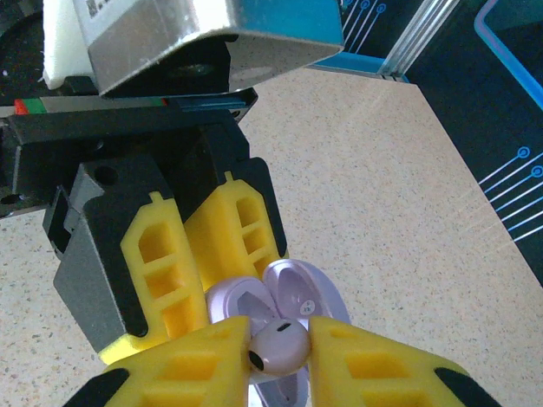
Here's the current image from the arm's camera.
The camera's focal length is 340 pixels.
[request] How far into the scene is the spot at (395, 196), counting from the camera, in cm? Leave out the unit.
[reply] 49.9
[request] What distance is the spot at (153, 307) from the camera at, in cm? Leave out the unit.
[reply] 9.1
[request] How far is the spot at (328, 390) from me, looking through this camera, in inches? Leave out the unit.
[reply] 2.4
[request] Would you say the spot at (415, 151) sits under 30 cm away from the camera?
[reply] No.
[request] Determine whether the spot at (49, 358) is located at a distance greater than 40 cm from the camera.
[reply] No.
